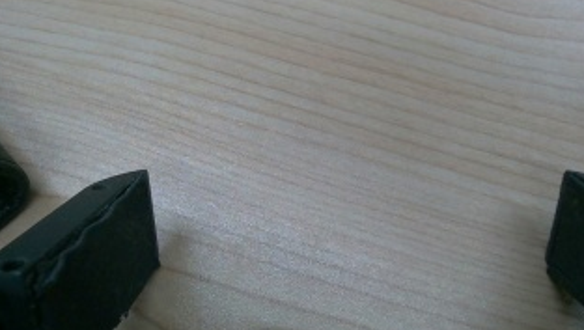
[INFO] the surface at (168, 329)–the surface at (47, 12) distance: 11.1 cm
[INFO] the surface at (566, 209) z-depth: 7.5 cm
[INFO] measured distance the surface at (566, 209) to the surface at (292, 92): 7.3 cm
[INFO] depth to the surface at (292, 92): 11.7 cm
